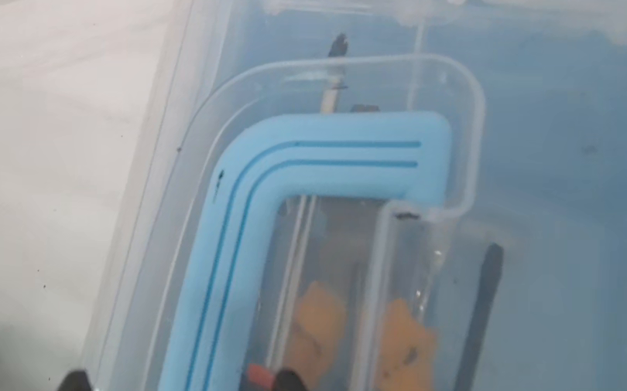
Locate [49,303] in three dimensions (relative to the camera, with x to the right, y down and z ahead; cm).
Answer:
(-13.9, 5.5, 26.0)

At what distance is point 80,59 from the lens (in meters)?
0.28

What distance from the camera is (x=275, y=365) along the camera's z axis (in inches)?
8.07

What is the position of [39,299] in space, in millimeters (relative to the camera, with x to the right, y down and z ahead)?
(-146, 53, 261)

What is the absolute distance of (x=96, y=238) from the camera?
26.3 centimetres

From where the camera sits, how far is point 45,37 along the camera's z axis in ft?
0.94

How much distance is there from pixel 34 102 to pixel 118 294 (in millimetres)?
121

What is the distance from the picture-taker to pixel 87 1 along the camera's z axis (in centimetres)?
28.7

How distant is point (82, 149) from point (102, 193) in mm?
28

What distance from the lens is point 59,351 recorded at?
256 millimetres

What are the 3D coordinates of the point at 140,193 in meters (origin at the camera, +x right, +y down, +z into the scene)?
(-0.091, 0.000, 0.263)

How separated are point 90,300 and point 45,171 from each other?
0.07 m

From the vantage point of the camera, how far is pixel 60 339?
0.842ft

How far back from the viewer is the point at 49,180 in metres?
0.27

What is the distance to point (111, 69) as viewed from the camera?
277 mm

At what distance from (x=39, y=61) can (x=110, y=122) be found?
68 millimetres
